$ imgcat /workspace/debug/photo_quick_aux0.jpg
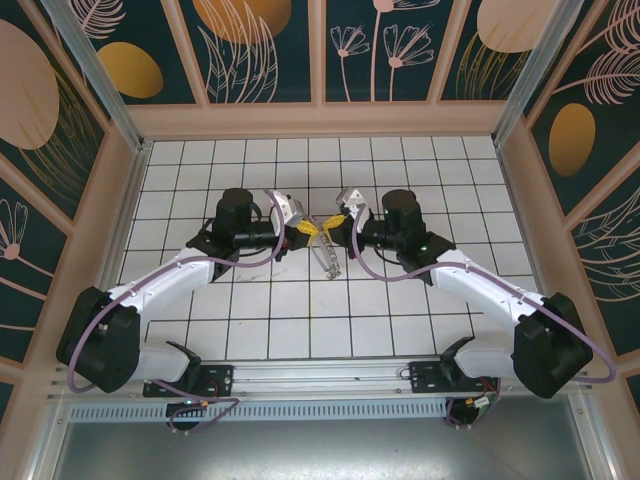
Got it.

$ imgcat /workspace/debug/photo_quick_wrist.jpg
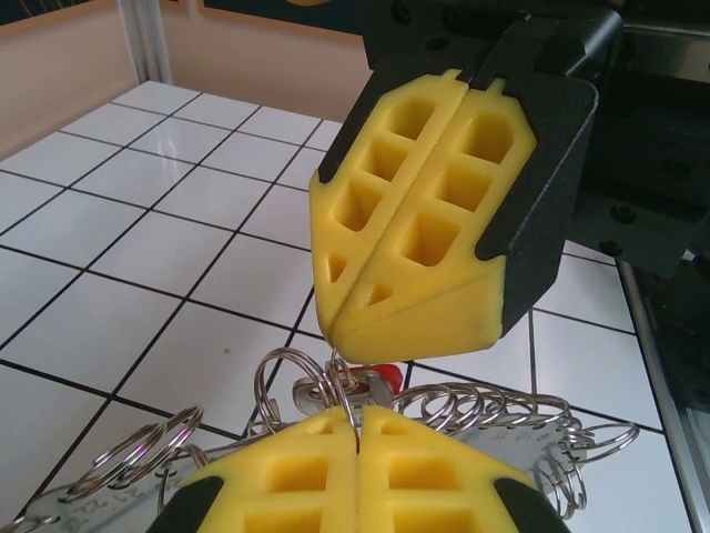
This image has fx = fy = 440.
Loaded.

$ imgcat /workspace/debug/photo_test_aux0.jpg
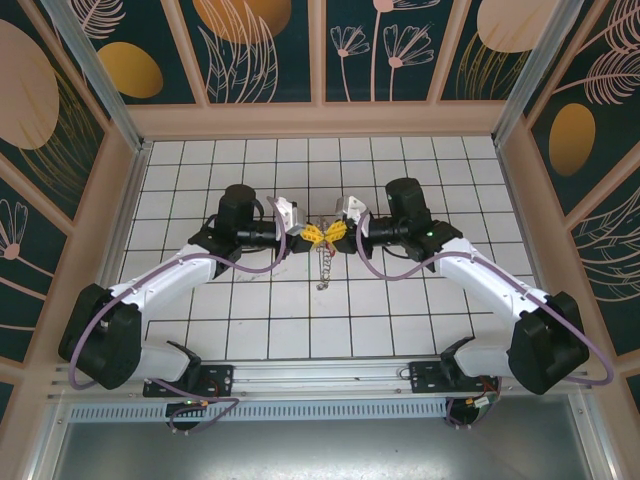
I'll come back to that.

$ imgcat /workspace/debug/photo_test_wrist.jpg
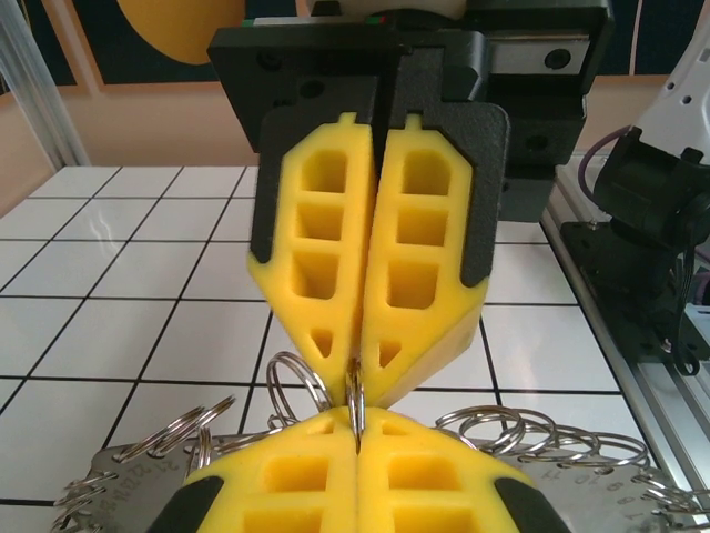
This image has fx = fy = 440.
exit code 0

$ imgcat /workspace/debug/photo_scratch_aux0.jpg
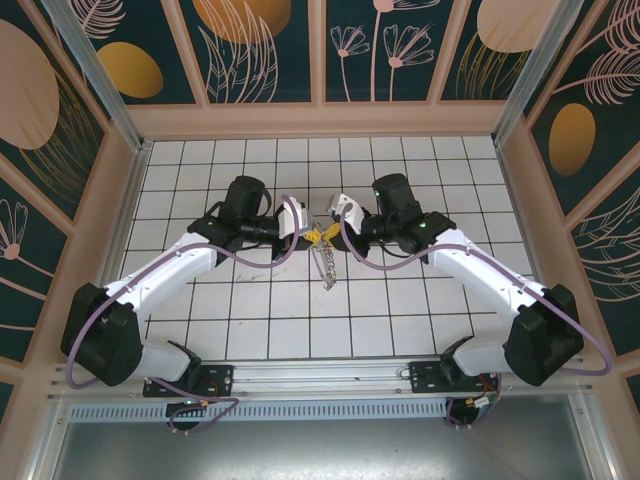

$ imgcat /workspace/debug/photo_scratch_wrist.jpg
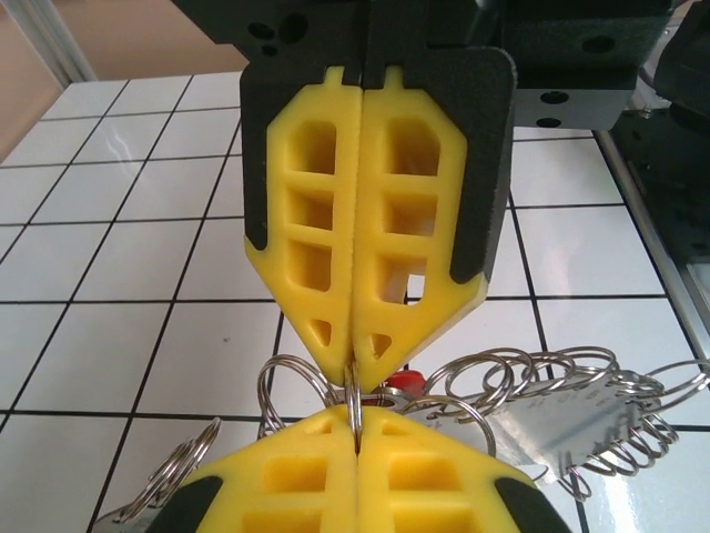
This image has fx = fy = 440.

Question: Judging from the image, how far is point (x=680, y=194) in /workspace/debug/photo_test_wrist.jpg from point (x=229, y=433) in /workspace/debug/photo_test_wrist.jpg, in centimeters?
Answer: About 38.7 cm.

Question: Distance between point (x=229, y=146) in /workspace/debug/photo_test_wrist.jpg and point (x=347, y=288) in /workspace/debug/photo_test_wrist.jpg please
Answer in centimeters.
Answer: About 68.3 cm.

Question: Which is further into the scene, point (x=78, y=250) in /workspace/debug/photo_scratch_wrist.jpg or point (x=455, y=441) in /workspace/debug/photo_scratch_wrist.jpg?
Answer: Point (x=78, y=250) in /workspace/debug/photo_scratch_wrist.jpg.

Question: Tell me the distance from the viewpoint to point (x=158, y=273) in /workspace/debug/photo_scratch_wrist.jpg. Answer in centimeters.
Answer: About 40.3 cm.

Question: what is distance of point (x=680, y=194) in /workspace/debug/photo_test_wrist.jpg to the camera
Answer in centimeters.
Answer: About 32.8 cm.

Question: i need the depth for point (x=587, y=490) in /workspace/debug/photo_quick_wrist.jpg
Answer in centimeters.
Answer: About 29.5 cm.

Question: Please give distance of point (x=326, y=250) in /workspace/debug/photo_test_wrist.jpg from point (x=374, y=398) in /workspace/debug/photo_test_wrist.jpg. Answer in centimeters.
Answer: About 3.3 cm.

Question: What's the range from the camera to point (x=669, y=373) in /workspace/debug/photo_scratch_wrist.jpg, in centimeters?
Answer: About 29.6 cm.

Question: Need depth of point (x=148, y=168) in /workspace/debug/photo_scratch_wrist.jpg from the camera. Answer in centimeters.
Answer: About 50.5 cm.

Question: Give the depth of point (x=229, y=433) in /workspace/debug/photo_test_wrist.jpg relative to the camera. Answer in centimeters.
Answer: About 33.2 cm.

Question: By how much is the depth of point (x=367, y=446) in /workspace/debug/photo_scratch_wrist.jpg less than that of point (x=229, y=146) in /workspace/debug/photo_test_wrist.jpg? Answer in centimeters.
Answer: 64.1 cm.

